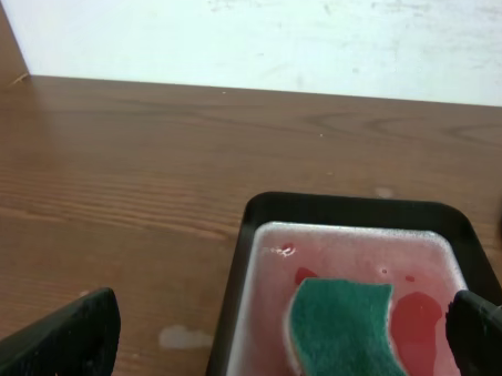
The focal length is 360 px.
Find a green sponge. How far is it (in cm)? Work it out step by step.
Pixel: (342, 325)
Edges: (289, 329), (387, 329)
Apparent size = 387 - 289 = 98 px
True size ~ 6.3 cm
Distance from the camera = focal length * true size / apparent size = 360 * 6.3 / 98 = 23.1 cm
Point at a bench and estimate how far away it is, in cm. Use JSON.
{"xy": [93, 171], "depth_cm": 41.2}
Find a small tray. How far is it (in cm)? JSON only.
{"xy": [248, 221], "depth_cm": 31.9}
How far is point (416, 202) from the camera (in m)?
0.316
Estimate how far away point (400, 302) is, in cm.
26.9
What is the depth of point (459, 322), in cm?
8.9
